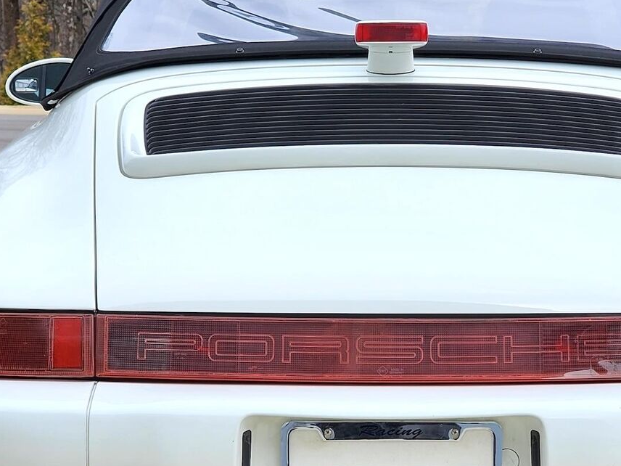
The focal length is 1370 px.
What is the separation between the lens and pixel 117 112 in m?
2.62

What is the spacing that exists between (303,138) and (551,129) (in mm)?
452

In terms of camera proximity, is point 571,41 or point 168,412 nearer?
point 168,412

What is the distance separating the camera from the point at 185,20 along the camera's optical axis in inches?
121

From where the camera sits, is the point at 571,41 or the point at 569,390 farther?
the point at 571,41

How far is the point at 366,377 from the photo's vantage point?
231 centimetres

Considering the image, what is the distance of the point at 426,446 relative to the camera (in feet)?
7.58

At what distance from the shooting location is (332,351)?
2316 millimetres

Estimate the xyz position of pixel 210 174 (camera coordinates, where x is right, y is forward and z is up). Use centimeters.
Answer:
(-18, 246, 10)

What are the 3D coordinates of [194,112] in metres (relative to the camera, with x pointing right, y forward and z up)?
(-0.22, 2.57, 0.22)

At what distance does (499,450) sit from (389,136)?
1.94 feet

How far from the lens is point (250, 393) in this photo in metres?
2.31

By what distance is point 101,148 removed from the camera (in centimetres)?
255

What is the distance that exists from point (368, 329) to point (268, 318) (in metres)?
0.17

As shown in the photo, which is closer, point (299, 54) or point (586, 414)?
point (586, 414)

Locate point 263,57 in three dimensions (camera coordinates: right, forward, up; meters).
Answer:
(-0.09, 2.76, 0.35)

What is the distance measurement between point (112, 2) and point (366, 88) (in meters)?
1.01

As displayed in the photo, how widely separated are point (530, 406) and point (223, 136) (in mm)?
741

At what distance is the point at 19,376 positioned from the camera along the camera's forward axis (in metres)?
2.41

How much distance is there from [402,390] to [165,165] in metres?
0.59

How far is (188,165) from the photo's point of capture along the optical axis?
2464mm
